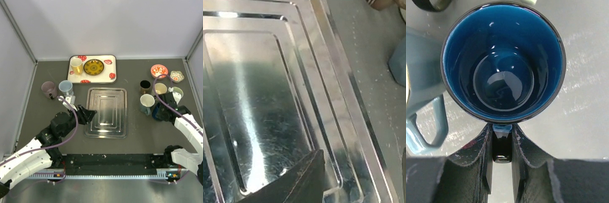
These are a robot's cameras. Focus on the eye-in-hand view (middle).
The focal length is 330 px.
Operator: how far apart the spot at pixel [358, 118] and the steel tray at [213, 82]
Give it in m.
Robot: 0.173 meters
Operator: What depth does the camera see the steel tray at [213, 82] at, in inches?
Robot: 13.6 inches
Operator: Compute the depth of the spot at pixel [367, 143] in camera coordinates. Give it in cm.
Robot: 39.8 centimeters
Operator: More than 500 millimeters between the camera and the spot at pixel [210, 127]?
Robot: no
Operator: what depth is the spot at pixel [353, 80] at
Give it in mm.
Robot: 425 millimeters
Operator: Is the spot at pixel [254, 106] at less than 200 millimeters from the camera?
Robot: no
